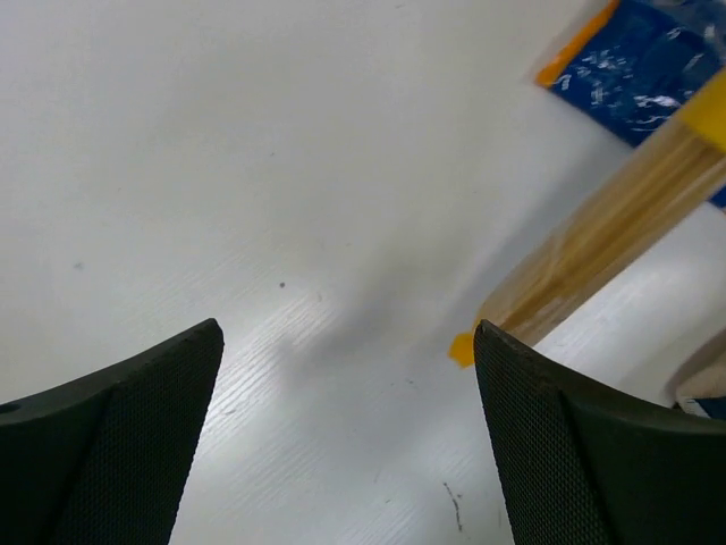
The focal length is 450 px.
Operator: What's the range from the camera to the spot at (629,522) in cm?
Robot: 6.5
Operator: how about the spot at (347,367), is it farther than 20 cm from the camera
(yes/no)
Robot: yes
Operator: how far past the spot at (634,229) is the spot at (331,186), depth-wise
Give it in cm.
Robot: 16.8
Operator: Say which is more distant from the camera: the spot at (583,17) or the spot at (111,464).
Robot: spot at (583,17)
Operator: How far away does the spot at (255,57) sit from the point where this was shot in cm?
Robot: 39.7
